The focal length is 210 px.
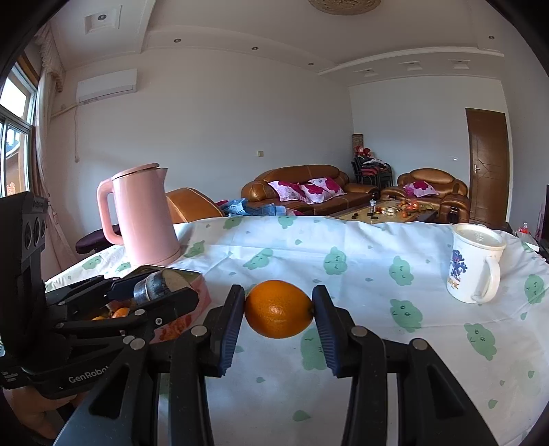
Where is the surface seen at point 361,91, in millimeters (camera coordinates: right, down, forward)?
(1875, -3218, 3573)

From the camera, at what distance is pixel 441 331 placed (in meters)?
0.174

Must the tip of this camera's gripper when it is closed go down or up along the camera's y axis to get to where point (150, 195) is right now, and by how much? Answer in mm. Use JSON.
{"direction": "up", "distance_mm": 124}

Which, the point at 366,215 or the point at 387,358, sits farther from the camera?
the point at 366,215

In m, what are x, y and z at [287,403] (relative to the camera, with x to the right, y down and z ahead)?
(0.009, 0.145, 0.140)

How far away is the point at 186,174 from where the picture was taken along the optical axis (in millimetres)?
2356

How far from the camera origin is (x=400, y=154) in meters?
3.441

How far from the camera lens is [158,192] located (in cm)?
40.7

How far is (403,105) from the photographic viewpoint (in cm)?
300.3

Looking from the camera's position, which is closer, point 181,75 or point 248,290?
point 248,290

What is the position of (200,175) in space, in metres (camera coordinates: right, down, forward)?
(-0.970, -0.767, 2.471)

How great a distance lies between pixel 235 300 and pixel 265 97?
3428 mm

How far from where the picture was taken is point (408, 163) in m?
3.366

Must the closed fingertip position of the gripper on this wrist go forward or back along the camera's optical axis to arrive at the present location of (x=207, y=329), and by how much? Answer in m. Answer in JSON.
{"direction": "back", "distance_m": 0.051}

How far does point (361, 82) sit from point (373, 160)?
1888mm

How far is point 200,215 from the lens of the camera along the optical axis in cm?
133.7

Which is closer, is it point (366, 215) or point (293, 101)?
point (366, 215)

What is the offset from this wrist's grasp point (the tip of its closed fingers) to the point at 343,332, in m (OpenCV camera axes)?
(0.026, 0.003, -0.053)

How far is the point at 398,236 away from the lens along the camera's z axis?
0.347 metres

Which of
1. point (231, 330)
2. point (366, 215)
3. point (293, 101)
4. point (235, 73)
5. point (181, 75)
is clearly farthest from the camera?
point (293, 101)

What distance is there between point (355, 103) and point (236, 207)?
4174mm

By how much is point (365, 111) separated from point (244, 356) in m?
4.939

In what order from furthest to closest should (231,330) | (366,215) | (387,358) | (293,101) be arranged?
1. (293,101)
2. (366,215)
3. (231,330)
4. (387,358)

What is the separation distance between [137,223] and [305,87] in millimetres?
3934

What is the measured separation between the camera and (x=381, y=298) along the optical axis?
258 millimetres

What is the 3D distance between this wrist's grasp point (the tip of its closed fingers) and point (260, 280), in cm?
22.3

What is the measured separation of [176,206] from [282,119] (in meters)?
2.477
